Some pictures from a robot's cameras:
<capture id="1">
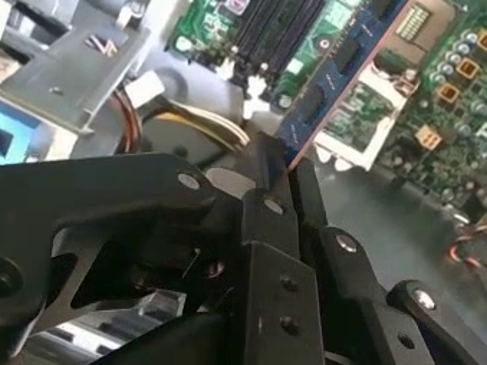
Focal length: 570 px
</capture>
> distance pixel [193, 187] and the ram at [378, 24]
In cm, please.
6.9
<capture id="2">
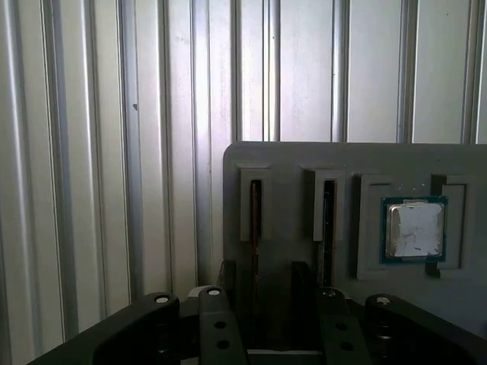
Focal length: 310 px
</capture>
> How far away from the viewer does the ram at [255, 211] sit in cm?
14.8
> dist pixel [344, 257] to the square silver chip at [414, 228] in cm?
4.0
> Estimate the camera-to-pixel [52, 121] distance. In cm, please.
16.9
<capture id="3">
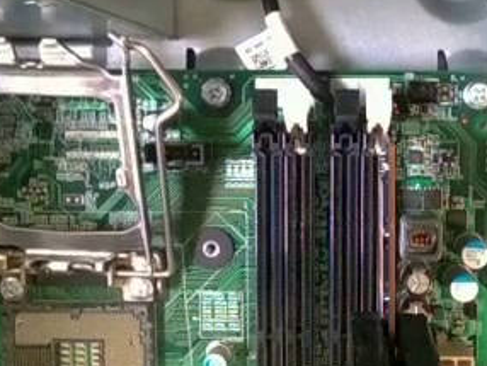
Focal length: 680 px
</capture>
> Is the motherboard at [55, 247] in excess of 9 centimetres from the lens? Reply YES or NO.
YES
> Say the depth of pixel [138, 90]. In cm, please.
18.2
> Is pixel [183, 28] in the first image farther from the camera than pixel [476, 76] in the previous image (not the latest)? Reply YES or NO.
YES
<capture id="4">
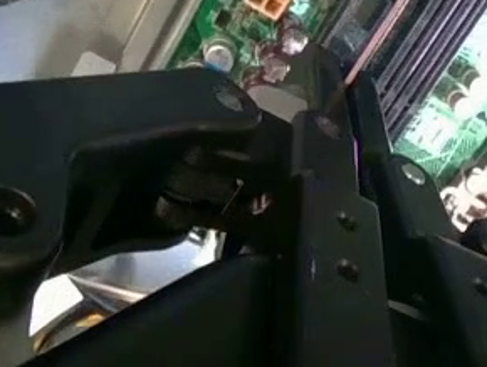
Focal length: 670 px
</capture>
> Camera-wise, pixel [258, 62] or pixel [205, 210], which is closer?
pixel [205, 210]
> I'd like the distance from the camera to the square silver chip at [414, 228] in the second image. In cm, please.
16.3
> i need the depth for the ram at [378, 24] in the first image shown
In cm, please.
14.4
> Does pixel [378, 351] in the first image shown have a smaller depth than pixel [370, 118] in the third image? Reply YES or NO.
YES
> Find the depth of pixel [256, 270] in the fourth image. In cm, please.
8.8
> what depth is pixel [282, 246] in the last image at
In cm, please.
9.2
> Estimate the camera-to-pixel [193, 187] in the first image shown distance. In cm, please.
11.0
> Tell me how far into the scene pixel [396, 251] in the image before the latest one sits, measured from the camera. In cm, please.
18.2
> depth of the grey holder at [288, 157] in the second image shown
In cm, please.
16.7
